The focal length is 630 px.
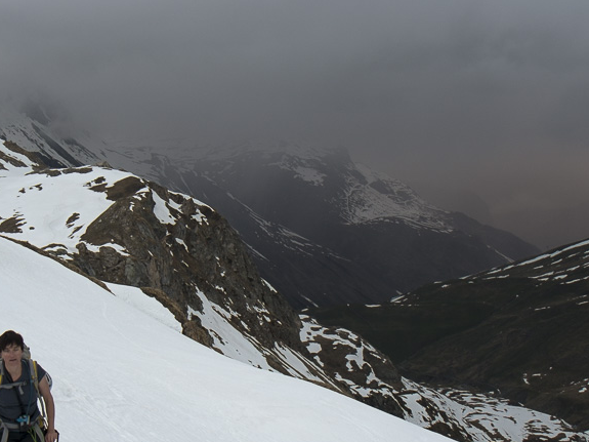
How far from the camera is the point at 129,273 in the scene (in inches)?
3071

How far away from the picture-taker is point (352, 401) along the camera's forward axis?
33602mm

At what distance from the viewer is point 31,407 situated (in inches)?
324

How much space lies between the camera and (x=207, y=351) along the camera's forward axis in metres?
41.4

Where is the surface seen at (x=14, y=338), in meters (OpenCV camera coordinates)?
(-3.83, 1.62, 8.29)

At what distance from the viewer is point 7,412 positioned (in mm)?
8071

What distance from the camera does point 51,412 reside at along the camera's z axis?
8.39 meters

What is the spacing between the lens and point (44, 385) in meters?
8.30

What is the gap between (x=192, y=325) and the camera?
63.8 m

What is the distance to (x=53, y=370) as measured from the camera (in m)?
22.3
